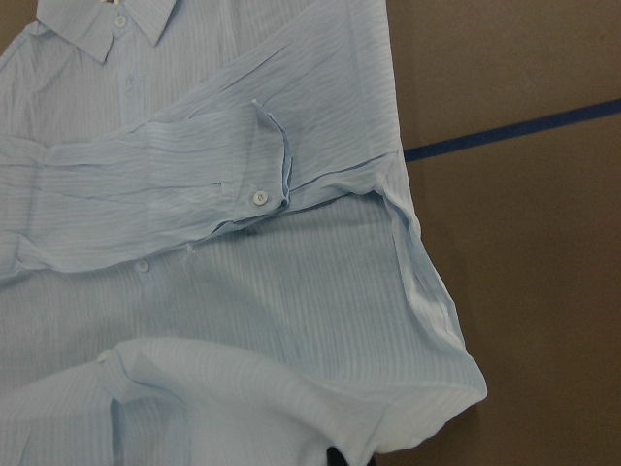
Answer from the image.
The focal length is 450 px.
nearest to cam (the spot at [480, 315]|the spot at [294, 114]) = the spot at [480, 315]
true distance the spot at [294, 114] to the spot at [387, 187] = 4.4 inches
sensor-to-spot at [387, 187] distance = 13.5 inches
